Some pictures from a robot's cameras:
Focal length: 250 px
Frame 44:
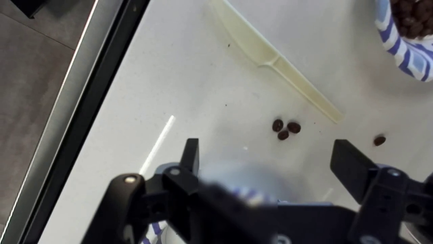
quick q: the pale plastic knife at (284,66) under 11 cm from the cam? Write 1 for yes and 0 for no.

0

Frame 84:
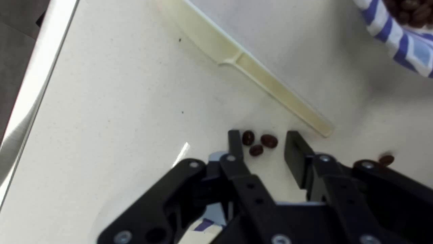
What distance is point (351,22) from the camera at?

15.0 cm

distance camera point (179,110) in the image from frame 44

19.1 cm

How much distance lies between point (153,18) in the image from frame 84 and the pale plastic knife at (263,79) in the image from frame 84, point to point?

7.6 cm

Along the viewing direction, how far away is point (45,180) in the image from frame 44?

25.2 cm

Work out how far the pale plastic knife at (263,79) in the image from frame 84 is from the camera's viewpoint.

15.8 cm

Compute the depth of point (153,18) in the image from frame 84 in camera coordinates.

14.5 cm

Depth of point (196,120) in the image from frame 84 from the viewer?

16.5 cm

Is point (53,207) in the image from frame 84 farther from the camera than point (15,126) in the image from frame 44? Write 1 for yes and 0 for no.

0

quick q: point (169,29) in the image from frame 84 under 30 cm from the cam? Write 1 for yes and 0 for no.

1

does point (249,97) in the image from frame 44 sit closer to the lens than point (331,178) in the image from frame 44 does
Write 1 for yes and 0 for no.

1

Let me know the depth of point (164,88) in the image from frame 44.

18.3 cm

